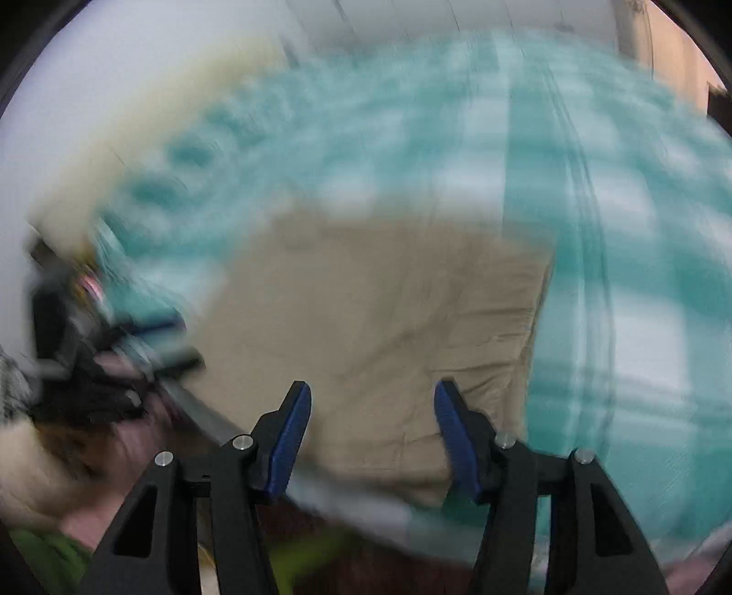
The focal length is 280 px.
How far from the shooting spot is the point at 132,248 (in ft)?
1.996

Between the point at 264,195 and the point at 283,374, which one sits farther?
the point at 264,195

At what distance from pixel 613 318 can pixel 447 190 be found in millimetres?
214

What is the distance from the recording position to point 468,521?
0.386 ft

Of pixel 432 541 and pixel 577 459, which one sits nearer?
pixel 577 459

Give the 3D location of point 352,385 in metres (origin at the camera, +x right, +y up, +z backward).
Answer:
(-0.011, -0.044, -0.174)

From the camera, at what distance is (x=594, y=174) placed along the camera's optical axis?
21.3cm

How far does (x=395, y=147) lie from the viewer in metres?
0.380

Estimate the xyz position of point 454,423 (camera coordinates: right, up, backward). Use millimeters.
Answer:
(32, -41, -99)

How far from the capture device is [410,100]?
47.5 cm

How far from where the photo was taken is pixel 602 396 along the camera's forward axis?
0.433 feet

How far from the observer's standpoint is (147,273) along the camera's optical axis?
570 mm

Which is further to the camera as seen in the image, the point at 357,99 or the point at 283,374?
the point at 357,99

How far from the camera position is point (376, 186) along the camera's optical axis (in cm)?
33.7

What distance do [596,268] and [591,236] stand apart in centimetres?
3.8

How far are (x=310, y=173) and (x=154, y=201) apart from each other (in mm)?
603

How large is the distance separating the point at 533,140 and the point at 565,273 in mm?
227
